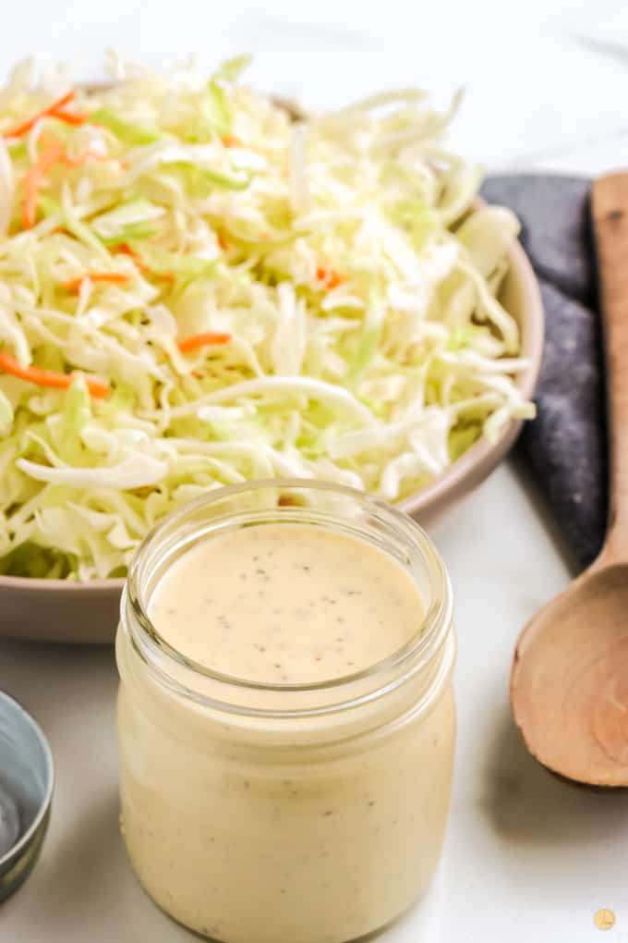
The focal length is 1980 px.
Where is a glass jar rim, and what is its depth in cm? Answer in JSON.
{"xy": [380, 667], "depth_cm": 46.9}
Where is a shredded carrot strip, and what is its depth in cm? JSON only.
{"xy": [36, 181], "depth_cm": 62.3}
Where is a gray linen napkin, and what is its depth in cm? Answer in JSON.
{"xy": [564, 356], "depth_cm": 69.2}
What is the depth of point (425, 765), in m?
0.493
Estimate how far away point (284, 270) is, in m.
0.634
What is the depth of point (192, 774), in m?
0.481
